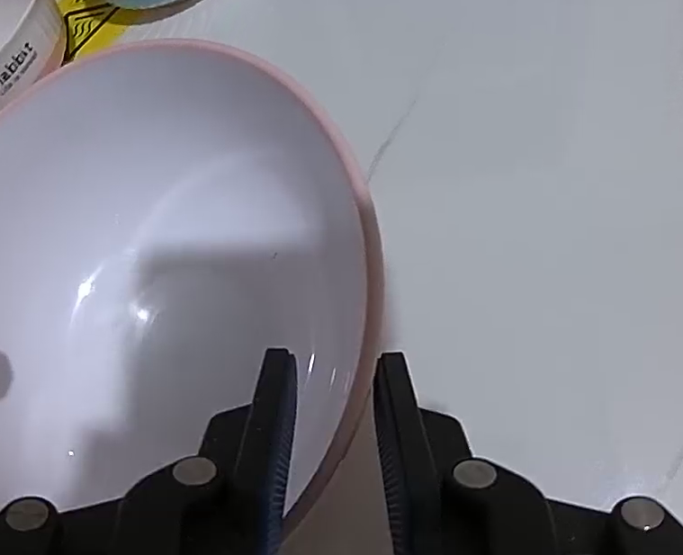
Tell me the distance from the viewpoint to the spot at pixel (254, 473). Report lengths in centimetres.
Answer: 8.1 cm.
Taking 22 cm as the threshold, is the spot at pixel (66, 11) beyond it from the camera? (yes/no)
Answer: Yes.
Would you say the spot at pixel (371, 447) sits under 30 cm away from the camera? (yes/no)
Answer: Yes.
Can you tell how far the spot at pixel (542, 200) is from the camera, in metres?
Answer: 0.203 m.
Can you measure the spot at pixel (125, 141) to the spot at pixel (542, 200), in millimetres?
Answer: 154 mm.
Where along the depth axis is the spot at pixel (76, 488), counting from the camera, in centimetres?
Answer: 16.3 cm.
